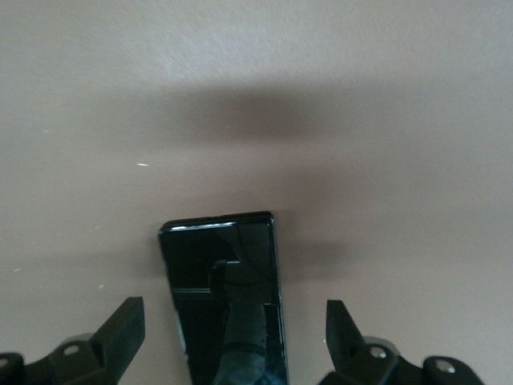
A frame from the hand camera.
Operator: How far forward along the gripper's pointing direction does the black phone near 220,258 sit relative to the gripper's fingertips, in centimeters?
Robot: 3.3 cm
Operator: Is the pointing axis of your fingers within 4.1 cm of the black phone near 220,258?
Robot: yes
